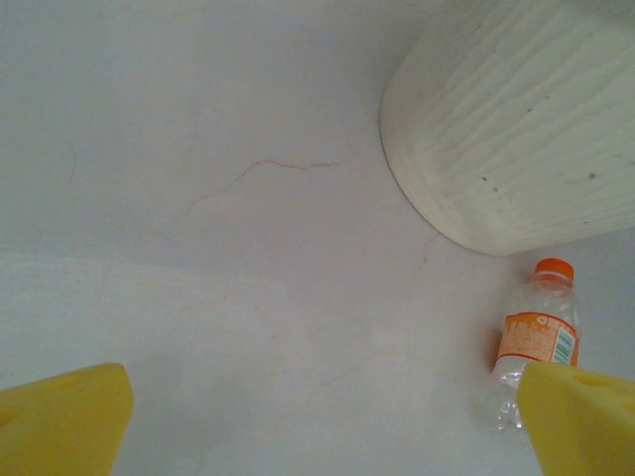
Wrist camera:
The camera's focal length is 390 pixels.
[request] I want to know how far point (237, 440) is from the camera. I need it in mm. Reply in plain English.
[reply] Approximately 234 mm.
[request] I want the one farther from the camera, point (72, 188) or point (356, 325). Reply in plain English.
[reply] That's point (356, 325).
[request] Can you tell me which is farther away, point (400, 391) or point (532, 152)? Reply in plain English.
[reply] Point (400, 391), I'd say.
